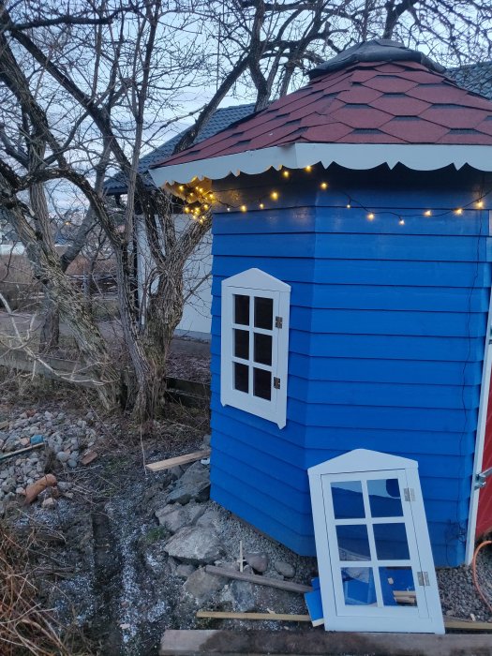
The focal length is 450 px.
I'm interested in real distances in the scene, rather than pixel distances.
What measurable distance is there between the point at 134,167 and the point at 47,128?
1.12 m

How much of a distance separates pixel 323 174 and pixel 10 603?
3164 millimetres

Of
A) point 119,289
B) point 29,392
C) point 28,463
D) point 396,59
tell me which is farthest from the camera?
point 29,392

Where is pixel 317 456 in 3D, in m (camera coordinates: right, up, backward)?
(0.48, -0.86, -3.04)

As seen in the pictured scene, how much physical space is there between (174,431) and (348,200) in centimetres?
398

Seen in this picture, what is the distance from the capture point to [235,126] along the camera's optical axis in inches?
140

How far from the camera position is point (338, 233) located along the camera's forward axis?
9.20ft

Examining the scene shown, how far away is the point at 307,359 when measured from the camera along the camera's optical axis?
9.62 feet

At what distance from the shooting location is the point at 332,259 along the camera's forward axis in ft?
9.26

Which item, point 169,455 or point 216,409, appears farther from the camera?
point 169,455

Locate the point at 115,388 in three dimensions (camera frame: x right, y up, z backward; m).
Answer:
(-1.80, -0.84, -6.27)

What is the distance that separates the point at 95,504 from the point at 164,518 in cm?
89

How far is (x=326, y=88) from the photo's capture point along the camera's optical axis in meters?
3.23

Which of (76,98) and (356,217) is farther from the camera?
(76,98)

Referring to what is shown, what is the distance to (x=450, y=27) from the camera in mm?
6016

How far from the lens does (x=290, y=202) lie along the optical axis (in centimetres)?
293

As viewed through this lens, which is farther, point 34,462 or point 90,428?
point 90,428

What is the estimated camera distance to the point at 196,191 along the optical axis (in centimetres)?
404

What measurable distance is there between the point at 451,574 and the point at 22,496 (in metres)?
3.84

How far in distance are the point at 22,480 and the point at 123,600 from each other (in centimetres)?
216

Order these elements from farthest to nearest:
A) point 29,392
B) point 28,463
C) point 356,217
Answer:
point 29,392 → point 28,463 → point 356,217

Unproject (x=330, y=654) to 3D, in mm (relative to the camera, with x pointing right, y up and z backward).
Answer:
(471, -1824, -2533)

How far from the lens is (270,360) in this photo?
10.6 feet
